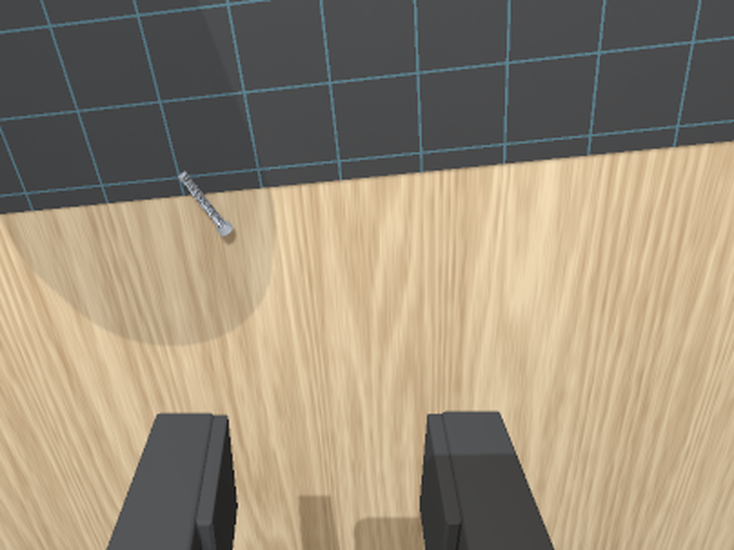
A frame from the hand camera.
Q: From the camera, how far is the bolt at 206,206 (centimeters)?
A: 22.5 cm
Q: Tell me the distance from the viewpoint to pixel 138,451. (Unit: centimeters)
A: 29.3 cm
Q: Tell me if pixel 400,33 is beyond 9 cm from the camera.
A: yes
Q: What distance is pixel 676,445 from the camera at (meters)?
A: 0.300 m
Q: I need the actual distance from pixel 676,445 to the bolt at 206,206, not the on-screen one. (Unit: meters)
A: 0.202 m
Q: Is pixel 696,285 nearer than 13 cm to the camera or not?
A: no
